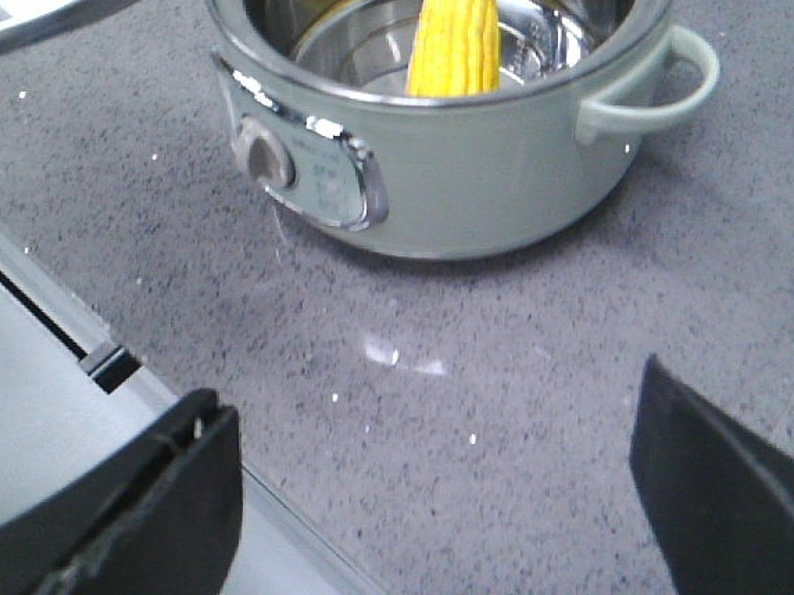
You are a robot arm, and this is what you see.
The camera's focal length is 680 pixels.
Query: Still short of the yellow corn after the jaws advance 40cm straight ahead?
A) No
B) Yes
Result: A)
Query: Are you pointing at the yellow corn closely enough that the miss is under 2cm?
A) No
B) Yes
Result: A)
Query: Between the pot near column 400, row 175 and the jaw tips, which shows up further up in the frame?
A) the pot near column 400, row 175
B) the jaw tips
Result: A)
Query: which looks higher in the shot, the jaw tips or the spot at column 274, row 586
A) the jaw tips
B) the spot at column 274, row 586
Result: A)
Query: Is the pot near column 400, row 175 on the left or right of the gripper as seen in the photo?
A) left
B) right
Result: A)
